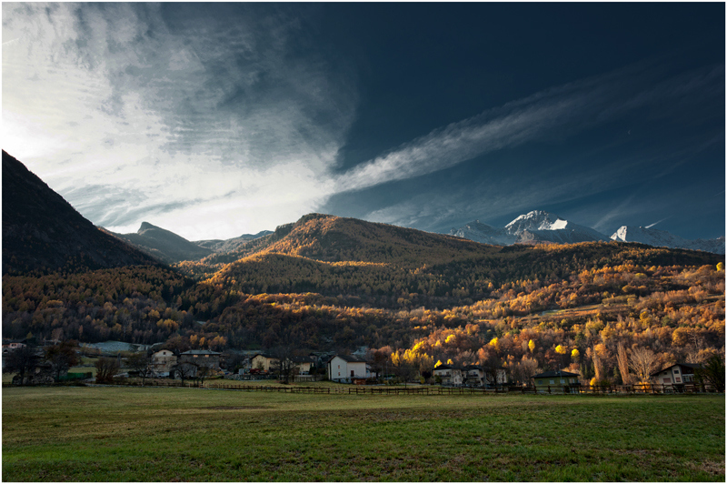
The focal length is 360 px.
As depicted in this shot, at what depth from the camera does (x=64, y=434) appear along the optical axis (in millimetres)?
20016

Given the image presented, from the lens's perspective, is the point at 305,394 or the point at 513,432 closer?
the point at 513,432

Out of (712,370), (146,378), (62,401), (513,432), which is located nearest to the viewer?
(513,432)

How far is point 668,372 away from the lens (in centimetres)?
7025

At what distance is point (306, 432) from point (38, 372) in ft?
262

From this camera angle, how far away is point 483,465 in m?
13.2

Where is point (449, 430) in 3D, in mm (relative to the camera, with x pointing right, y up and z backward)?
(4602, -10106, -19297)

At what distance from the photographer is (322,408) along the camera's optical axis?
31719 mm

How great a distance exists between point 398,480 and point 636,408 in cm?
2562

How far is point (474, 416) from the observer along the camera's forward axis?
24641mm

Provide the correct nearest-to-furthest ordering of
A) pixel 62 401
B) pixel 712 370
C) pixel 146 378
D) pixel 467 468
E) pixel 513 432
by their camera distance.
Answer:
pixel 467 468 < pixel 513 432 < pixel 62 401 < pixel 712 370 < pixel 146 378

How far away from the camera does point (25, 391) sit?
162 feet

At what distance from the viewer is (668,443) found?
15.7 metres

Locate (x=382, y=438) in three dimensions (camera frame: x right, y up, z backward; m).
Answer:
(0.92, -9.69, -17.81)

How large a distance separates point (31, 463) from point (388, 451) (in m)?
14.3

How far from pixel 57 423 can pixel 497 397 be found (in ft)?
138

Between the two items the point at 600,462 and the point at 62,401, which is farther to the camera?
the point at 62,401

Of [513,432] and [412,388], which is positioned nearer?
[513,432]

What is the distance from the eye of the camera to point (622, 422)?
2119 centimetres

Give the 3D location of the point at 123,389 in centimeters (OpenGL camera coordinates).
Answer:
(-3582, -2201, -5366)

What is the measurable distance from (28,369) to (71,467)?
7888 centimetres

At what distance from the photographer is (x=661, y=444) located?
51.1ft

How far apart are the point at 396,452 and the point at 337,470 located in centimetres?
298
